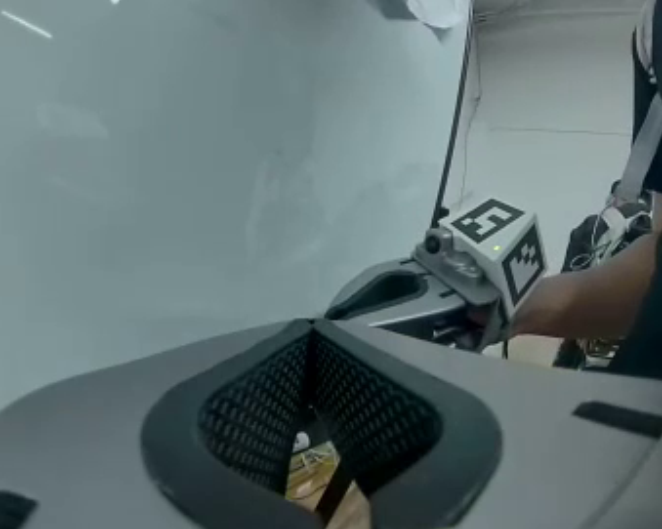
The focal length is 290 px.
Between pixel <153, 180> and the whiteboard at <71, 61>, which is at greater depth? pixel <153, 180>
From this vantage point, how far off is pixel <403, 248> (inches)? approx. 17.5 inches
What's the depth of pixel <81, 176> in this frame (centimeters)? approx. 12.9 centimeters
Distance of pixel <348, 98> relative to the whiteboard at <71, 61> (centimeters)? approx. 23.8 centimeters
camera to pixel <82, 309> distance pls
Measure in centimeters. approx. 15.7 centimeters
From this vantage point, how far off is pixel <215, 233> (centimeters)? approx. 20.9 centimeters
